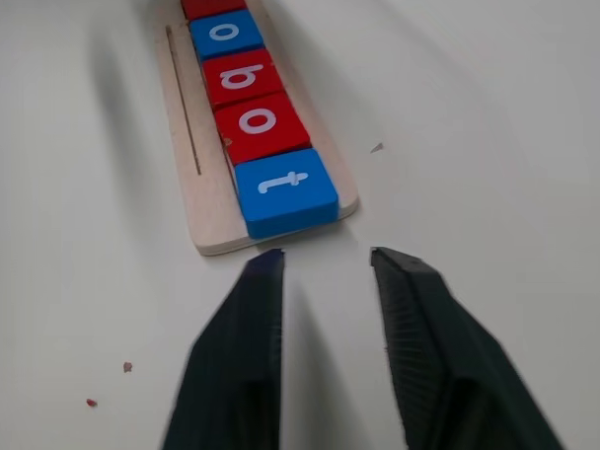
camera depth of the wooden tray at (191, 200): 14.5 centimeters
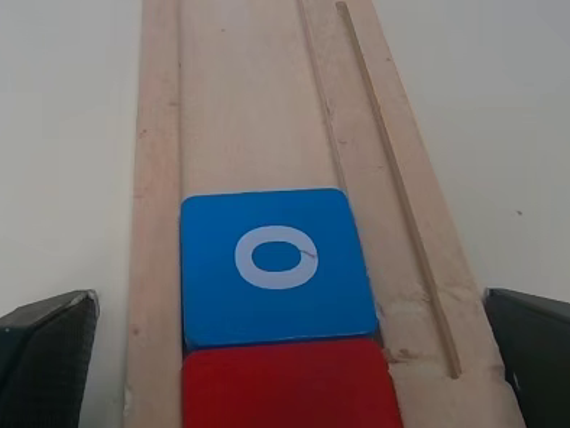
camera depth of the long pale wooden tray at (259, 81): 13.2 centimeters
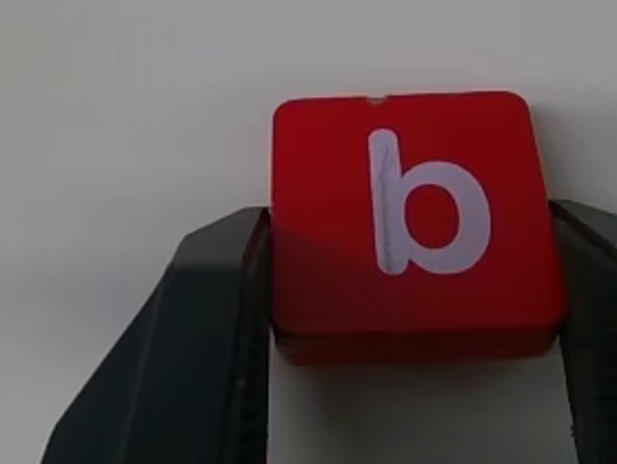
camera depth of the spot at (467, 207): 9.6 centimeters
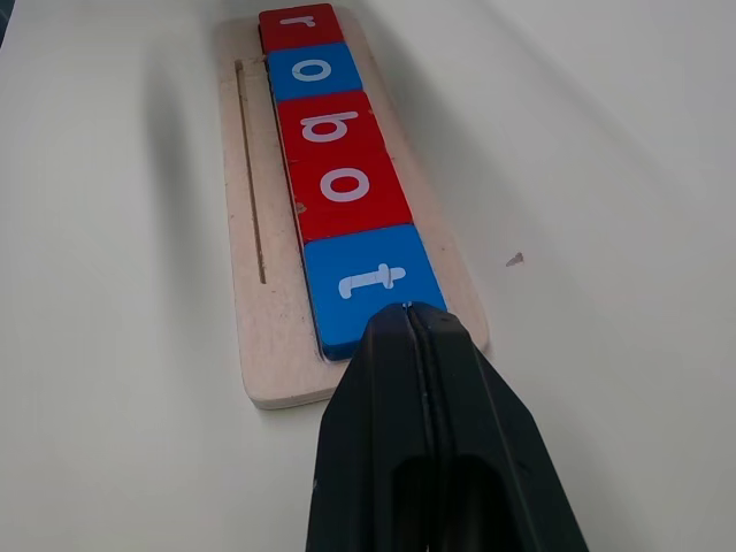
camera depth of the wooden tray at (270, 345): 12.1 centimeters
